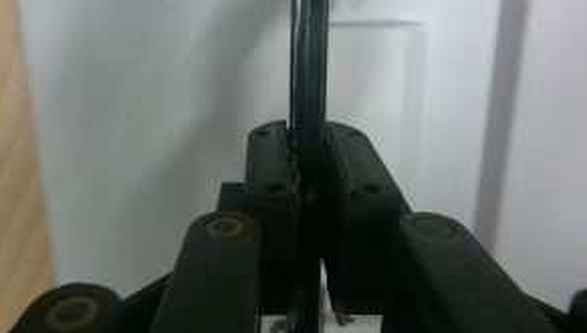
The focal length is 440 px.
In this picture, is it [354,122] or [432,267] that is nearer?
[432,267]

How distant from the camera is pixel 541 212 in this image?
0.167 m

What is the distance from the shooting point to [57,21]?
0.142 meters

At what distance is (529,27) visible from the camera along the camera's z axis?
148 mm

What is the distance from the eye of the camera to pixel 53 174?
158 mm

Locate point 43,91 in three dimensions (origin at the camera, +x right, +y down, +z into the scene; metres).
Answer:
(-0.090, -0.027, 0.149)

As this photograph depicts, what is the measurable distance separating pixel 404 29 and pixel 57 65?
12.0 centimetres

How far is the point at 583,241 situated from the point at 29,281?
0.706 feet

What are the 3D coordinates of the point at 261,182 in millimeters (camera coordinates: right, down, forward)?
(-6, 3, 84)

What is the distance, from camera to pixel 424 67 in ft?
0.496

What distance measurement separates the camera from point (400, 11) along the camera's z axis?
0.146 m

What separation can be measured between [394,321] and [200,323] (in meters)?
0.036

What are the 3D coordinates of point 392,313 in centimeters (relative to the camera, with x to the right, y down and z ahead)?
(1.7, 2.5, 7.8)

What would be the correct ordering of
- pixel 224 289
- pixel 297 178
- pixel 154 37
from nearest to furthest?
pixel 224 289 → pixel 297 178 → pixel 154 37

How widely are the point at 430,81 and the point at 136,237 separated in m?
0.122

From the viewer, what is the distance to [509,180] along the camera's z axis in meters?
0.163

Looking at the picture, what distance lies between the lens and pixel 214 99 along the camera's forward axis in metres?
0.152

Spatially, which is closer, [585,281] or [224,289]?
[224,289]

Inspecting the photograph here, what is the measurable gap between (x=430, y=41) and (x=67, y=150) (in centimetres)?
13.4

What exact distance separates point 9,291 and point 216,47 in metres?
0.131

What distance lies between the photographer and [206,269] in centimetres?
6.4

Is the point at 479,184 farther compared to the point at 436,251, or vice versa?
the point at 479,184

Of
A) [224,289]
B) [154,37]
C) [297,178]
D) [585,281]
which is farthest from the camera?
[585,281]
